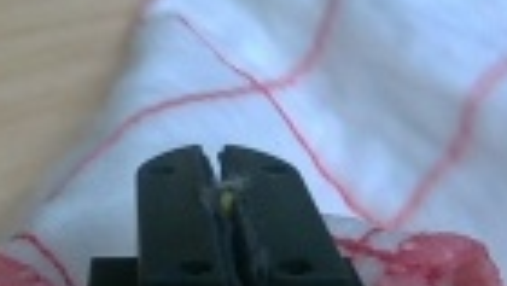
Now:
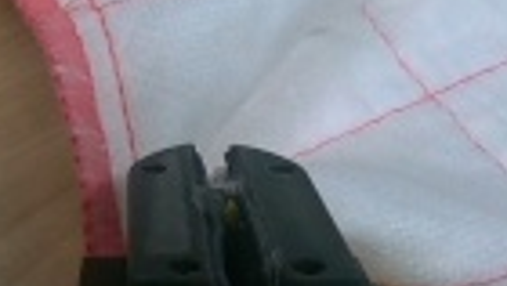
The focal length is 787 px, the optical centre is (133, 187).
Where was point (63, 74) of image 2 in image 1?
hidden
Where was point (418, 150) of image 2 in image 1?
out of view
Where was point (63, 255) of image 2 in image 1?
out of view
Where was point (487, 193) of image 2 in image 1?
out of view
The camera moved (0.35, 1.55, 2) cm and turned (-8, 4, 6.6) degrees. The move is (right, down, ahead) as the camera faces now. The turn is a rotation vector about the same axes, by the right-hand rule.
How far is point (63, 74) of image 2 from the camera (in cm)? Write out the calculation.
In image 1: hidden, so can't triangulate
Estimated depth ≈ 13.0 cm
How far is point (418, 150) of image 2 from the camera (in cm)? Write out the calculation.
In image 1: out of view, so can't triangulate
Estimated depth ≈ 15.4 cm
